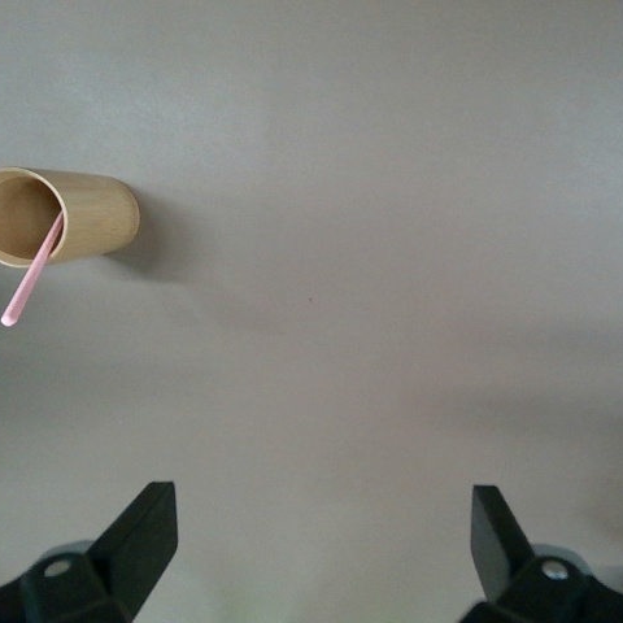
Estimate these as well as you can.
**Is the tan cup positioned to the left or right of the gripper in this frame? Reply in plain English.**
Should be left.

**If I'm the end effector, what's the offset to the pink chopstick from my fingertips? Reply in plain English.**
Head 0.224 m left, 0.039 m up and 0.179 m forward.

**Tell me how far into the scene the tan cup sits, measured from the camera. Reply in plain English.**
Close to 0.437 m.

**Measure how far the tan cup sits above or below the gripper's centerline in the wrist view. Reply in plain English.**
Moving 0.123 m up aligns it.

